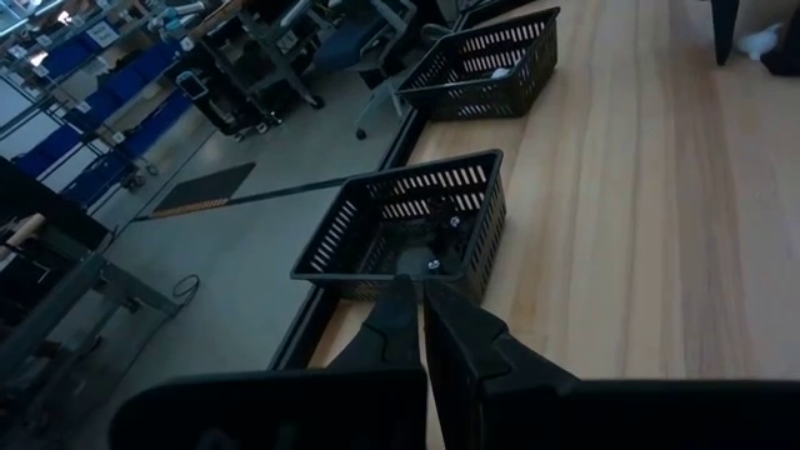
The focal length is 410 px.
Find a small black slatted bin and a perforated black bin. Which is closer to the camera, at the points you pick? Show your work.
Small black slatted bin: pixel (451, 88), depth: about 40.6 cm
Perforated black bin: pixel (415, 216), depth: about 36.1 cm
Depths: 36.1 < 40.6
Answer: perforated black bin
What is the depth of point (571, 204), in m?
0.29
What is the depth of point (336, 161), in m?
2.56
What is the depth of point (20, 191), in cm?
330.2
